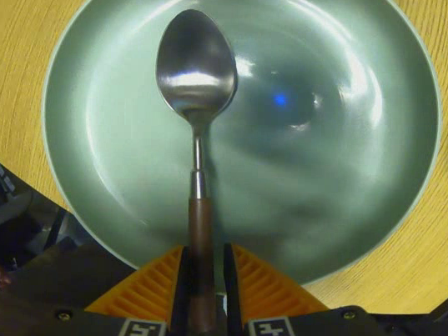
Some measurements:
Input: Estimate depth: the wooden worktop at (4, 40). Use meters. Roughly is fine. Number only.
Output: 0.14
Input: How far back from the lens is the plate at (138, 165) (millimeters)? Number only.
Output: 154
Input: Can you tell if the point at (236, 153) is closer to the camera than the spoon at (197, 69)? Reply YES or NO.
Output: NO
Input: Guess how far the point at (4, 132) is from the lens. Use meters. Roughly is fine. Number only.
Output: 0.17
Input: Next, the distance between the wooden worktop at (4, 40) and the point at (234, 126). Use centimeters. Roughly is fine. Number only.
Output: 21
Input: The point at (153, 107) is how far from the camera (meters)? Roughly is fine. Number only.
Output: 0.14
